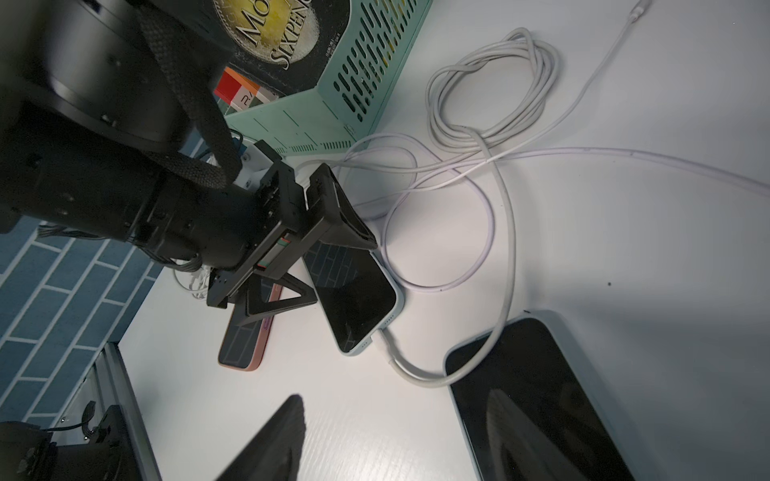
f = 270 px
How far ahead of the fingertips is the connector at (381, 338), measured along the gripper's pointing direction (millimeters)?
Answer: 106
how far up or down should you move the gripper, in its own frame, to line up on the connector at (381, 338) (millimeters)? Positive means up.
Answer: -75
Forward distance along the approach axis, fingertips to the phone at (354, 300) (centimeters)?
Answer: 14.2
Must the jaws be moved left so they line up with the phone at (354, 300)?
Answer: yes
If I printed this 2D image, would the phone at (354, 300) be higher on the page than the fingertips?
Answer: yes
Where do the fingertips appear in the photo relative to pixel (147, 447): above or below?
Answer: above
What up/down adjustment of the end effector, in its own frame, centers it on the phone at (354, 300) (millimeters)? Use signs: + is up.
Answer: -65
